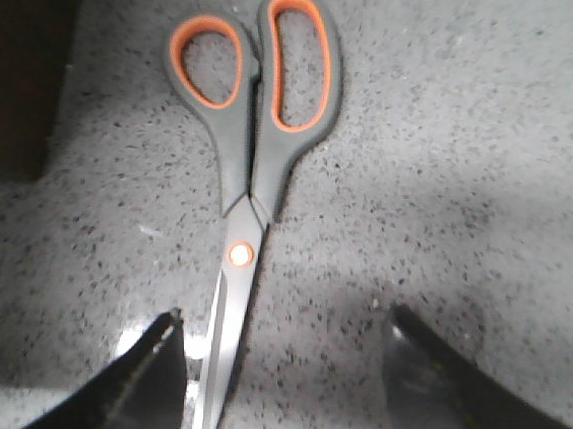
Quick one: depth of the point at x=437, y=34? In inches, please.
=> ~9.0 in
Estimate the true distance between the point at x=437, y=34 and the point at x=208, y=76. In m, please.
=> ~0.106 m
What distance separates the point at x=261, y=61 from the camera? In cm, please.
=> ~22.0 cm
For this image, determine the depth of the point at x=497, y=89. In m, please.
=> ~0.223 m
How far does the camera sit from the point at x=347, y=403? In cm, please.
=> ~20.1 cm
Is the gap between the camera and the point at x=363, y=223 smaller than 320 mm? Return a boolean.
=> true
